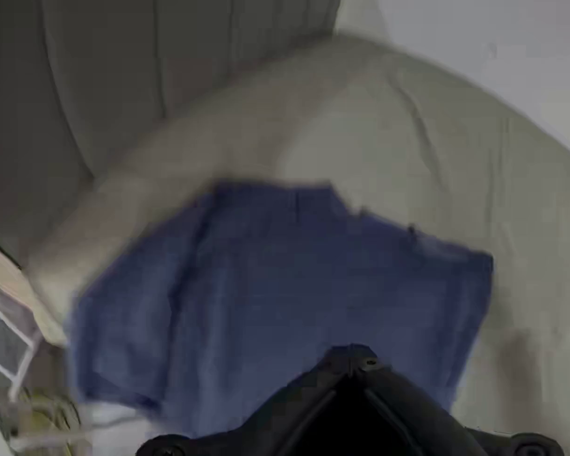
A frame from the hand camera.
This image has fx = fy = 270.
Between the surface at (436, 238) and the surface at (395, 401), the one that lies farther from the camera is the surface at (436, 238).
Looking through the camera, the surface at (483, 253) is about twenty-nine centimetres away.
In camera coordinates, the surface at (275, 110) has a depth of forty centimetres.
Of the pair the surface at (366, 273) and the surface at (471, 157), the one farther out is the surface at (471, 157).
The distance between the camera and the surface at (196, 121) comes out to thirty-seven centimetres.
